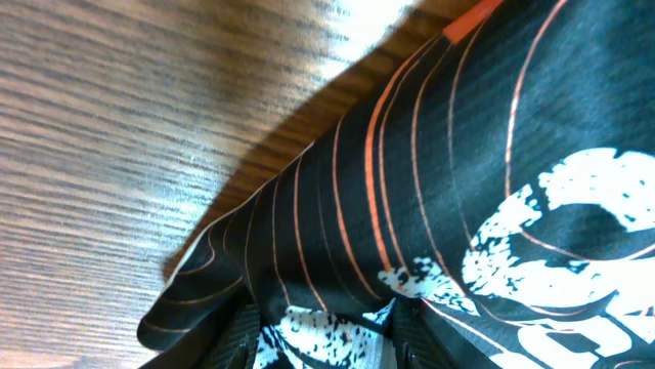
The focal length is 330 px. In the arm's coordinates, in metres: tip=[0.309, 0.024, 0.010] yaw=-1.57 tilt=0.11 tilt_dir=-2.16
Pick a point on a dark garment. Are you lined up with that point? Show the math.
Dark garment: at (463, 205)
Going straight down, the gripper lands at: (325, 303)
Offset right in the picture ≈ 0.032 m
Offset up in the picture ≈ 0.034 m
Picture right, in the arm's axes = (cos(yaw), sin(yaw)) = (cos(-1.57), sin(-1.57)) = (0.001, -1.000)
Picture up, in the arm's axes = (-sin(yaw), cos(yaw)) = (1.000, 0.001)
Move = offset right × picture right + offset up × picture up = 0.032 × (0.001, -1.000) + 0.034 × (1.000, 0.001) = (0.034, -0.032) m
Target = tip + move = (0.309, 0.024) + (0.034, -0.032) = (0.343, -0.008) m
Distance to move = √(0.034² + (-0.032)²) = 0.047 m
Lined up (within 0.02 m)? 0.047 ≥ 0.02, so no
